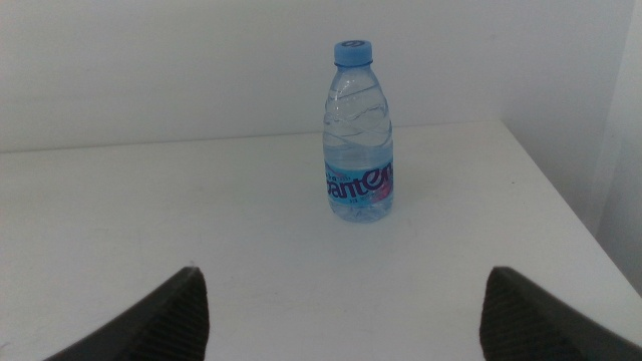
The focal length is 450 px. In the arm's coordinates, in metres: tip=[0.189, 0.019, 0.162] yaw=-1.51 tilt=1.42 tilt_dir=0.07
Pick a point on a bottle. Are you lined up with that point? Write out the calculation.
Bottle: pixel (357, 126)
Spot straight below the gripper: below the image
Gap right in the image ≈ 0.020 m
Gap up in the image ≈ 0.275 m
Image right, in the arm's axes = (cos(yaw), sin(yaw)) = (cos(-1.51), sin(-1.51)) = (0.061, -0.998)
Image up, in the arm's axes = (-sin(yaw), cos(yaw)) = (0.998, 0.061)
Move = gap right × image right + gap up × image up = 0.020 × (0.061, -0.998) + 0.275 × (0.998, 0.061) = (0.276, -0.003) m
New position = tip + move = (0.189, 0.019) + (0.276, -0.003) = (0.465, 0.016) m
Length of the move = √(0.276² + (-0.003)²) = 0.276 m
Lined up (within 0.02 m)? 0.276 ≥ 0.02, so no
